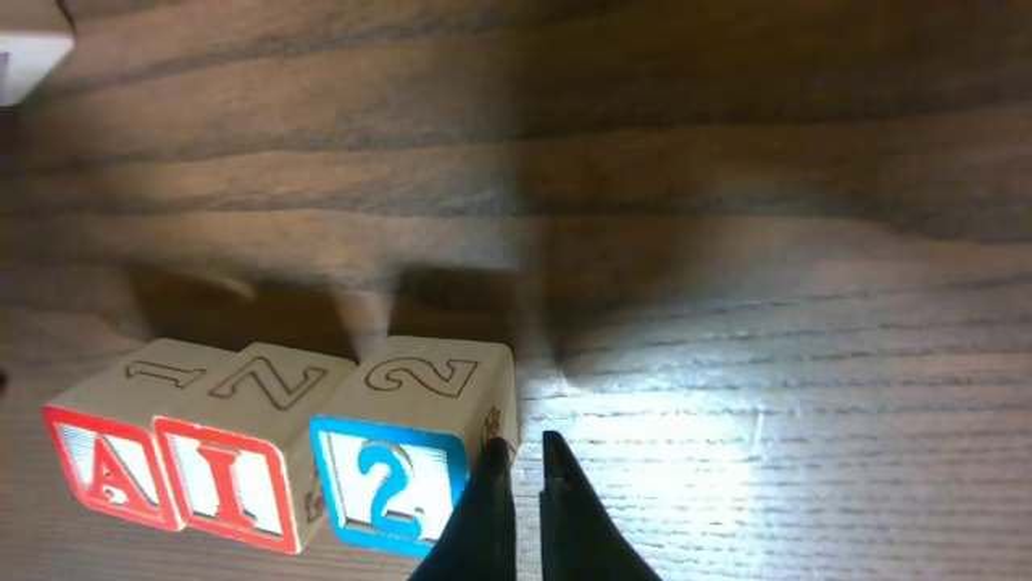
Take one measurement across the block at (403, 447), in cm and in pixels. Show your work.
Physical size ≈ 4.6 cm
Edges: (334, 525), (497, 343)
Size in pixels = √((497 - 334)² + (525 - 343)²) = 244 px
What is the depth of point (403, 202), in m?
0.103
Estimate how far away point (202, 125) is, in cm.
10.8
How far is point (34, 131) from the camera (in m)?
0.120
